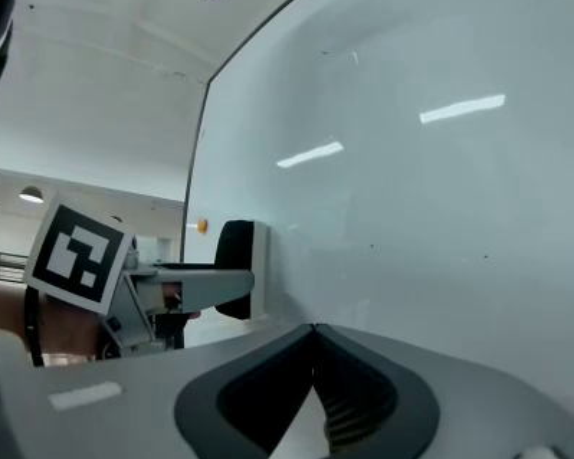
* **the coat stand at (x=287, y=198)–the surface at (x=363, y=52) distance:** no coat stand visible
* **white whiteboard (x, y):** (x=498, y=215)
